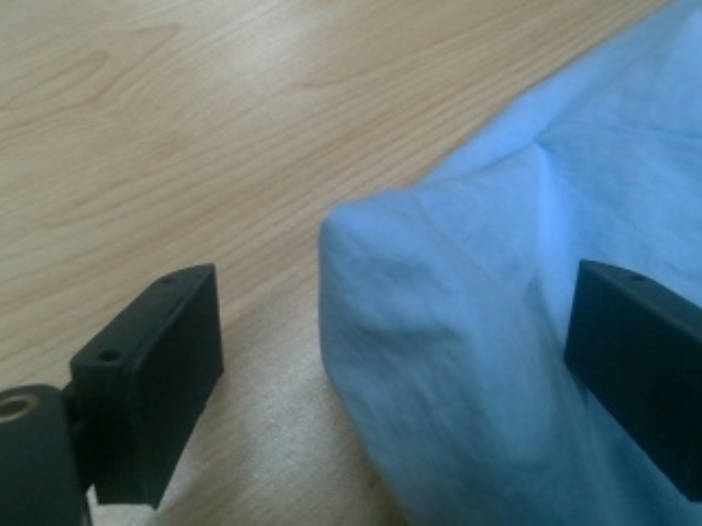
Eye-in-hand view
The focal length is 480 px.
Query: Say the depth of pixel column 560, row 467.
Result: Depth: 8 centimetres.
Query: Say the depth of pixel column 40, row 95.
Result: Depth: 14 centimetres.
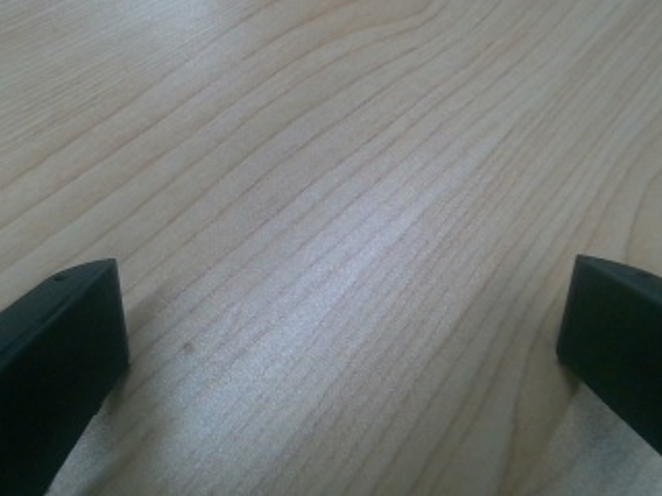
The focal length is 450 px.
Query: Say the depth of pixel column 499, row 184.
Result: Depth: 12 centimetres.
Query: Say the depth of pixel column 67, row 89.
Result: Depth: 12 centimetres.
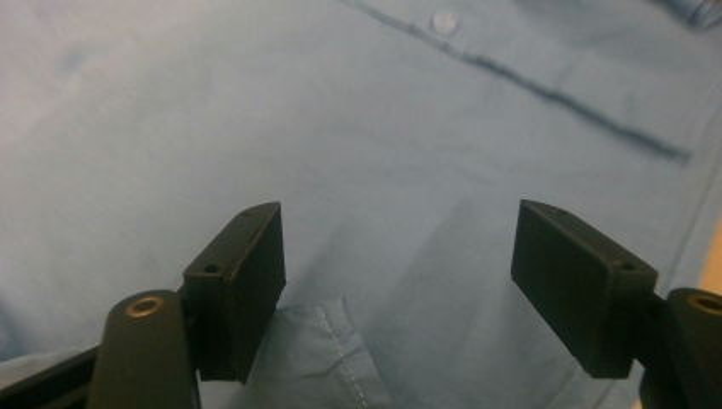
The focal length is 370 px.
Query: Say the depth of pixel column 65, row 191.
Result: Depth: 14 centimetres.
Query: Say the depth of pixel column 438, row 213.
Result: Depth: 13 centimetres.
